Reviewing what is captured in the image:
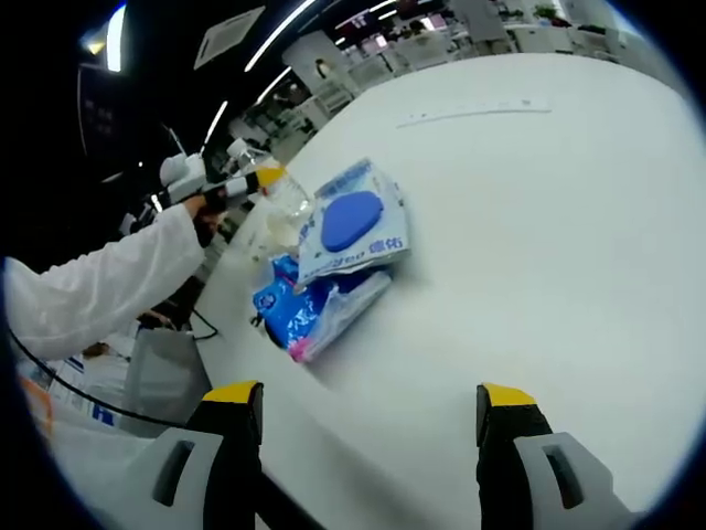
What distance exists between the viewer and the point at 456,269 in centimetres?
17.7

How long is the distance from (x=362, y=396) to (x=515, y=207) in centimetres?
20.7

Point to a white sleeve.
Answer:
[99, 286]

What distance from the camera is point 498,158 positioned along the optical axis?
0.688ft

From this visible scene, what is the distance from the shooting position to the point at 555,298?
0.389 ft

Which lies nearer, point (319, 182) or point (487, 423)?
point (487, 423)

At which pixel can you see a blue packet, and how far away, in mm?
(303,309), 212 mm

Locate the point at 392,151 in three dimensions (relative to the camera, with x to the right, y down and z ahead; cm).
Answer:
(4.5, -20.0, 34.1)

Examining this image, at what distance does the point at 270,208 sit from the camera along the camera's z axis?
1.762ft

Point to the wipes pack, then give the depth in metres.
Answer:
[353,228], 0.231 metres

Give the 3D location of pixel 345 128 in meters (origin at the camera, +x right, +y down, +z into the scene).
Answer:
(-0.054, -0.423, 0.581)

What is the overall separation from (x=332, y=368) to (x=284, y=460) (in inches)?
4.46

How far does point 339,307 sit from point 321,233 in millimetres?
117

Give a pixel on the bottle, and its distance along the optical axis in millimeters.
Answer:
[282,199], 342 millimeters

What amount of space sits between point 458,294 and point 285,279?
7.09 inches

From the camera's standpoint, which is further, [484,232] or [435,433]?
[484,232]

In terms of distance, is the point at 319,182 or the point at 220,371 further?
the point at 319,182

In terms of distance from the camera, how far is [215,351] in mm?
339

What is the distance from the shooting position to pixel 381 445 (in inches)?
5.26

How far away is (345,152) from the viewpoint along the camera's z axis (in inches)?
17.75

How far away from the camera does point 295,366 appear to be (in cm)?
21.9
